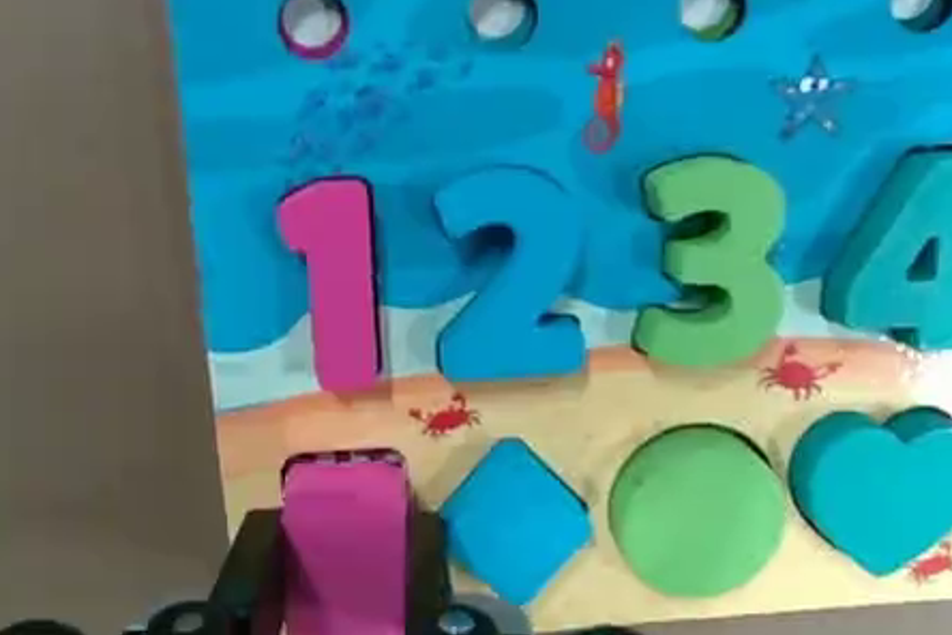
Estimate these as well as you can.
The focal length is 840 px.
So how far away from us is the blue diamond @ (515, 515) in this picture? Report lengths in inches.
6.5 inches from the camera.
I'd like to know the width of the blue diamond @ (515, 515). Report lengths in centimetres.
Something like 2.8 centimetres.
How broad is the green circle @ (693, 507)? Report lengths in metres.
Maybe 0.035 metres.
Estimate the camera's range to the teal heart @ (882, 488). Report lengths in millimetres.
I'd say 166 millimetres.
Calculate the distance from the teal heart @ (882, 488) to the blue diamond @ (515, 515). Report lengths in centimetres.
Close to 7.5 centimetres.
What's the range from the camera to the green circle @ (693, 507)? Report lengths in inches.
Depth: 6.5 inches.
